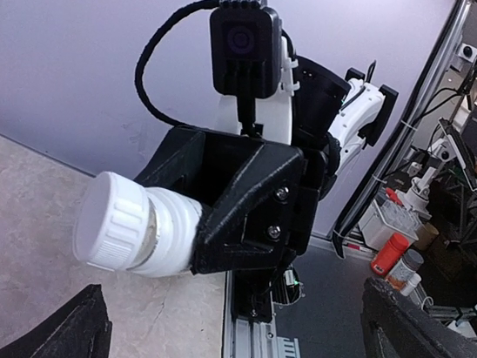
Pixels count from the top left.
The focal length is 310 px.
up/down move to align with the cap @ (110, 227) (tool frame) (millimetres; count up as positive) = +37
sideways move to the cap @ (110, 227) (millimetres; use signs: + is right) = -32
